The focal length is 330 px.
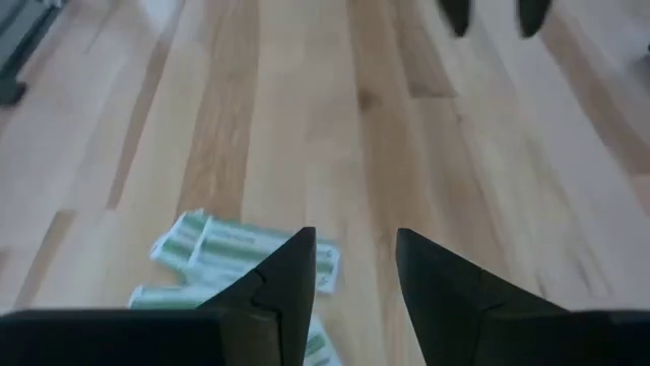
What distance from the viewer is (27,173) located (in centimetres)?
24.9

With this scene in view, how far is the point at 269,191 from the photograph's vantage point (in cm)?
23.0

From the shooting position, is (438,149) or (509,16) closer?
(438,149)

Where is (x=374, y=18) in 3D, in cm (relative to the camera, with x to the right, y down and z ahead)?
(4.9, -16.7, 33.3)

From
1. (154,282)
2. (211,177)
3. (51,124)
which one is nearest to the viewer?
(154,282)

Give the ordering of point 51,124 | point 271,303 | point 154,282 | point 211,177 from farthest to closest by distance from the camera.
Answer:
1. point 51,124
2. point 211,177
3. point 154,282
4. point 271,303

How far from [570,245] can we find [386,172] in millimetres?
121

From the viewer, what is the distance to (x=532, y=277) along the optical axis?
0.631 feet

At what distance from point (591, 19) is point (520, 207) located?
23.9 centimetres

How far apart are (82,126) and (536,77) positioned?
0.384 m

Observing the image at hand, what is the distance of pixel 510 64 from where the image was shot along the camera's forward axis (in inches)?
11.37

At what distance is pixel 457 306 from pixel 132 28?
406mm

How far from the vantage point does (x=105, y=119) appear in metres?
0.275

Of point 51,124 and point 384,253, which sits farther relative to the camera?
point 51,124

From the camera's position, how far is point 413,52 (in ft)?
0.992

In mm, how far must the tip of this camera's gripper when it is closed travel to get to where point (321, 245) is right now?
100

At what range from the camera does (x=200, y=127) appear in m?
0.265

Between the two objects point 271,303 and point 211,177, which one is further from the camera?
point 211,177

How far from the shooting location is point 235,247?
20.3 cm

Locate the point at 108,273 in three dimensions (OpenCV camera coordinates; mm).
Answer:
(-136, 56, 204)

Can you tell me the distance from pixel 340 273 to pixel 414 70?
0.191 m

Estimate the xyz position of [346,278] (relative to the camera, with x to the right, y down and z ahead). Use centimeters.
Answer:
(1.3, 5.6, 19.7)

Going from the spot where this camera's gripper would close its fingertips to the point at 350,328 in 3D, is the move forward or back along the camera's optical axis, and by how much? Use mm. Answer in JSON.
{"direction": "forward", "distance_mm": 73}

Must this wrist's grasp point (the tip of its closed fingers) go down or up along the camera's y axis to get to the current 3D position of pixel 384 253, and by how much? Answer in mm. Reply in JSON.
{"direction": "down", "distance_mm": 24}

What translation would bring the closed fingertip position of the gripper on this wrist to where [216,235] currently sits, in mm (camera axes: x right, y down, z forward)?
(-78, 13, 96)

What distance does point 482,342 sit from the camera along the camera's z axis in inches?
2.31

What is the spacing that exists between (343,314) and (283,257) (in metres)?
0.120
